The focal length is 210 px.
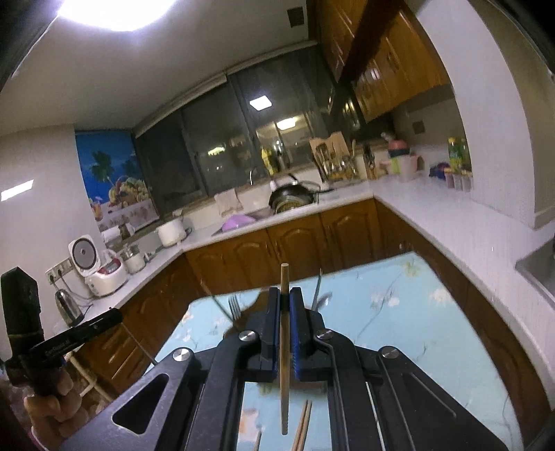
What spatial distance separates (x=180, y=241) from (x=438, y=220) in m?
1.813

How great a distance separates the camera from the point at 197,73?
4.588 feet

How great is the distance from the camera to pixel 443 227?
49.4cm

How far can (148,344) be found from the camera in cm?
95.7

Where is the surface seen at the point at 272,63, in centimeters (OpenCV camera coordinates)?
(-7.6, -160.9, 147.6)

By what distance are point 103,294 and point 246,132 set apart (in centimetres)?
173.7

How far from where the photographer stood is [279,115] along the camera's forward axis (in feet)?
5.485

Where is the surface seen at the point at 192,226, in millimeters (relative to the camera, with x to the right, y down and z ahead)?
(-877, -125, 1999)

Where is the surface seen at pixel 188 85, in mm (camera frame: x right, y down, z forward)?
(-891, -1486, 1529)

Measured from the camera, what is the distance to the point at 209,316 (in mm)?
602

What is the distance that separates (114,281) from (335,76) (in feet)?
7.217

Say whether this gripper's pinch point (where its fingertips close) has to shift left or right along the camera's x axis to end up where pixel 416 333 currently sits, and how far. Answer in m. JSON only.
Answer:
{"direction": "right", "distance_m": 0.245}

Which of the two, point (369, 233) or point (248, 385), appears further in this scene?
point (369, 233)

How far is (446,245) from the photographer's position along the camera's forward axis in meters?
0.415

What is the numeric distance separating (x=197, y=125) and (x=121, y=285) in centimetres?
159.5

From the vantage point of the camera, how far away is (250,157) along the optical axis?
6.021 feet

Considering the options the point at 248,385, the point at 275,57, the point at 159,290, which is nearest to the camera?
the point at 248,385

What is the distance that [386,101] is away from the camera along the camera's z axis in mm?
960

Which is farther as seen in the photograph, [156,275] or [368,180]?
[368,180]

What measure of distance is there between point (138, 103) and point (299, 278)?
2.162 meters

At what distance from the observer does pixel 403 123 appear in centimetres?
134.1

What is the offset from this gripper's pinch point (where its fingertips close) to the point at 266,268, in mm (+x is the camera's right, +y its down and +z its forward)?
(-96, 164, 1327)

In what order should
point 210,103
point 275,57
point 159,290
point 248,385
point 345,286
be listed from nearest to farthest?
point 248,385 < point 345,286 < point 159,290 < point 275,57 < point 210,103

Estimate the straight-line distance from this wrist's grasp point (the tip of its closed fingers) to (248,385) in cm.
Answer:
32.2

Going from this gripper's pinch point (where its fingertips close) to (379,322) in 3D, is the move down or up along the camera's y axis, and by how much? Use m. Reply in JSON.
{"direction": "down", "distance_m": 0.130}

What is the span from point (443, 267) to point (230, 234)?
1215 millimetres

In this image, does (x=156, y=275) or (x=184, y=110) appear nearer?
(x=156, y=275)
